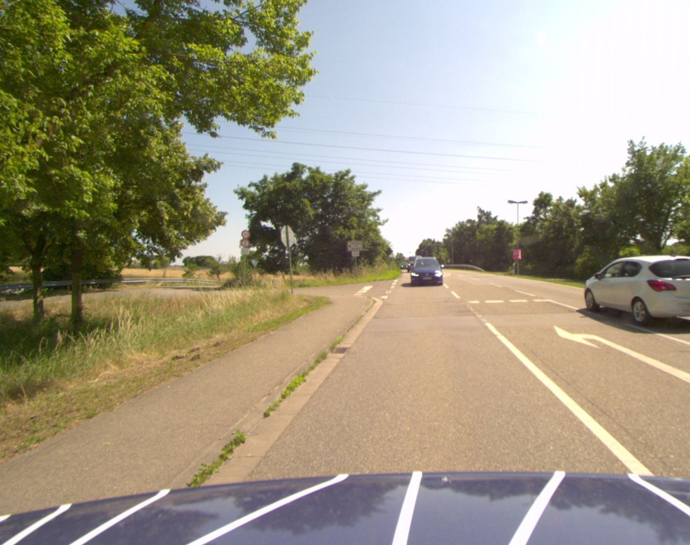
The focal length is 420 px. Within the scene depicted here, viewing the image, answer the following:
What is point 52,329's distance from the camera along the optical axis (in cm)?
1472

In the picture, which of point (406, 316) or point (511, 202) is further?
point (511, 202)

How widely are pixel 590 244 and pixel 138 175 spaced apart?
3663 cm

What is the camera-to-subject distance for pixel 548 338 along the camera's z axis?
7950 mm

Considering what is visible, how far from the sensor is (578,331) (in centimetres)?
835

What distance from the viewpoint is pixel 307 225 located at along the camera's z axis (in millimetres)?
34221

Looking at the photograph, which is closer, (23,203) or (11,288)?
(23,203)

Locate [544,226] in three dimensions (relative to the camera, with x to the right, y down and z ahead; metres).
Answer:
(22.91, -5.22, 44.75)

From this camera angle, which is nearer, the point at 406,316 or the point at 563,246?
the point at 406,316

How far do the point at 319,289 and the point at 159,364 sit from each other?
18434mm

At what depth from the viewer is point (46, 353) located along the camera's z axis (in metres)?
12.5

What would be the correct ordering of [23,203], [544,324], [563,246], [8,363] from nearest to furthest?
1. [23,203]
2. [544,324]
3. [8,363]
4. [563,246]

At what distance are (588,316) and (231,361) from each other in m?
8.82

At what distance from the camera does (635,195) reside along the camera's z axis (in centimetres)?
2392

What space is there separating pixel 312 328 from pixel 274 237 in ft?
79.3

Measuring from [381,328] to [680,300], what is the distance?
623 centimetres

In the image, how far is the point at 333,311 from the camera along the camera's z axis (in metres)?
13.2

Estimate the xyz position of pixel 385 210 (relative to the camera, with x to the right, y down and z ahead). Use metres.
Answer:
(3.93, -5.64, 37.80)

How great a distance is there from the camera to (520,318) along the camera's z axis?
10.5m

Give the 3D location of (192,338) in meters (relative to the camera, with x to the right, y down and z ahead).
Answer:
(-3.15, 1.42, 9.86)

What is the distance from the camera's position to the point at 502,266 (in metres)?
56.3

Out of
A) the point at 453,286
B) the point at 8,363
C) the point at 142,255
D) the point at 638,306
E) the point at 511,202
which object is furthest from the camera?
the point at 511,202

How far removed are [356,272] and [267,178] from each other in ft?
35.8
